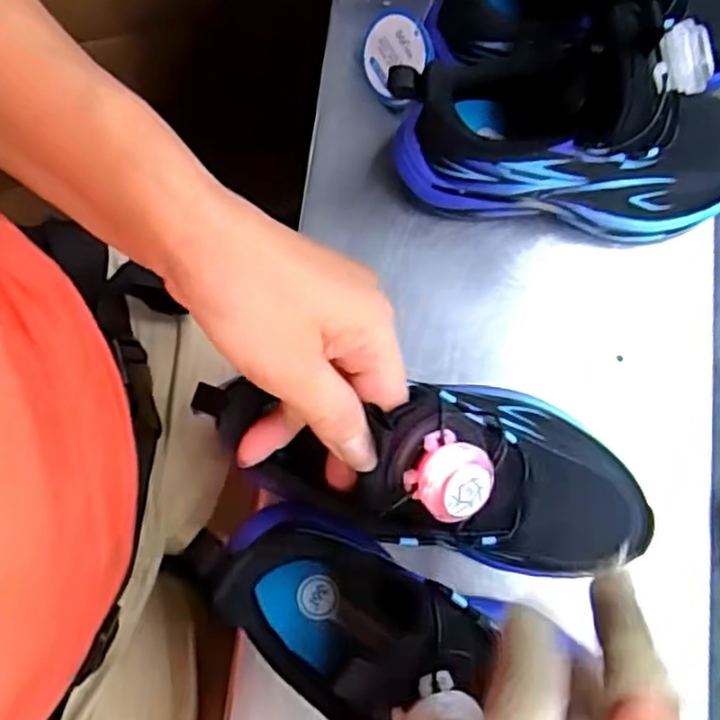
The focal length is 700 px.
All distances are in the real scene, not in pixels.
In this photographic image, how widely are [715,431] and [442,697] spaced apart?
0.773 ft

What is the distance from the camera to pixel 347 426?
262mm

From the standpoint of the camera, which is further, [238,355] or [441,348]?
[441,348]

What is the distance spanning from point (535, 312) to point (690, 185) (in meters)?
0.105

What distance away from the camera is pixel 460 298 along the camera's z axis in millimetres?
397

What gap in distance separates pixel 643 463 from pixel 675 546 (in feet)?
0.153

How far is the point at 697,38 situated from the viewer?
29.1 centimetres

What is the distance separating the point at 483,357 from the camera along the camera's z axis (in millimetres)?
392

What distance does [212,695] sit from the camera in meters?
0.418

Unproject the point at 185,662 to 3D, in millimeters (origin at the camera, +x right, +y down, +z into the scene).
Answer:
(-103, 178, 429)

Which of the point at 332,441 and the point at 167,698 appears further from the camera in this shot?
the point at 167,698

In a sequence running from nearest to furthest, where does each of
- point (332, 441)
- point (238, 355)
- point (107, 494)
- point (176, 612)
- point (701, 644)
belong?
point (238, 355) → point (332, 441) → point (107, 494) → point (701, 644) → point (176, 612)

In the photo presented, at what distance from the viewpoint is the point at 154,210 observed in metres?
0.229

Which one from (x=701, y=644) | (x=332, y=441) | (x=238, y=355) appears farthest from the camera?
(x=701, y=644)

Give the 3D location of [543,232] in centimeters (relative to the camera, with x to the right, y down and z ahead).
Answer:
(10.6, -7.4, 40.3)

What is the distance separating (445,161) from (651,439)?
0.189 m

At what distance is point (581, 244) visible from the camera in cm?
40.7

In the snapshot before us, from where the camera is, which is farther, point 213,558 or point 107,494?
point 107,494

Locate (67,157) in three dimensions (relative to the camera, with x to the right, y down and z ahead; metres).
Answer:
(-0.101, -0.070, 0.237)

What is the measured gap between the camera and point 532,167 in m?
0.347

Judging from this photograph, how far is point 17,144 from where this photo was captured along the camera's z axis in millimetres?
248

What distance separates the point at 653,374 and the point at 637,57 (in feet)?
0.583

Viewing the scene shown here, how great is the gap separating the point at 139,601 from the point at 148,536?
0.120 feet
